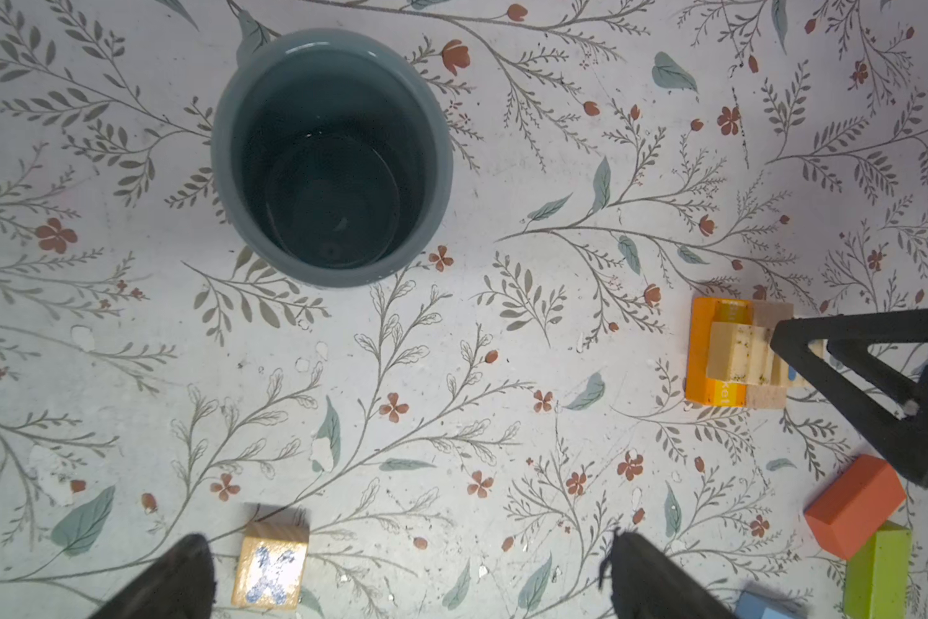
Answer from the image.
In the photo, the teal cup at column 330, row 131 appears, relative to the orange block at column 863, row 498, more to the left.
The vertical direction in the picture that takes the teal cup at column 330, row 131 to the orange block at column 863, row 498 is down.
